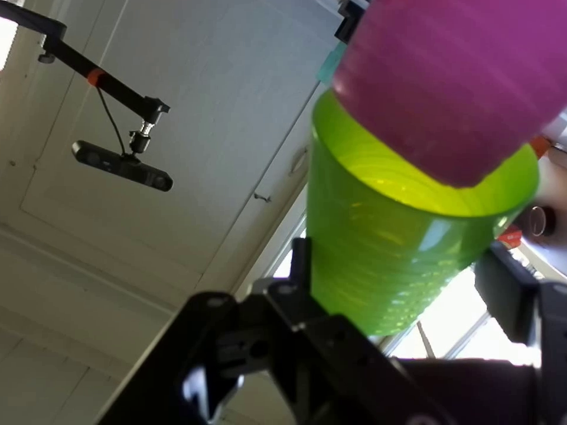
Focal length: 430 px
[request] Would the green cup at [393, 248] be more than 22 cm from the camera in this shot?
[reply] No
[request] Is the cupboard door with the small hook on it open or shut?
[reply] Shut
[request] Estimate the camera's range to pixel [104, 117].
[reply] The range from the camera to pixel [104, 117] is 146 cm.
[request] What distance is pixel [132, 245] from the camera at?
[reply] The depth at pixel [132, 245] is 163 cm.
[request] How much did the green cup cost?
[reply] Can't tell from a photo
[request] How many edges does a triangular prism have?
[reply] A triangular prism has nine edges.
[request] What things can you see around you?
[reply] Green cup, magenta cup, black gripper, camera on an arm, white panelling, bright window
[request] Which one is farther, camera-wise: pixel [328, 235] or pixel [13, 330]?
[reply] Of pixel [328, 235] and pixel [13, 330], the one sitting further away is pixel [13, 330].
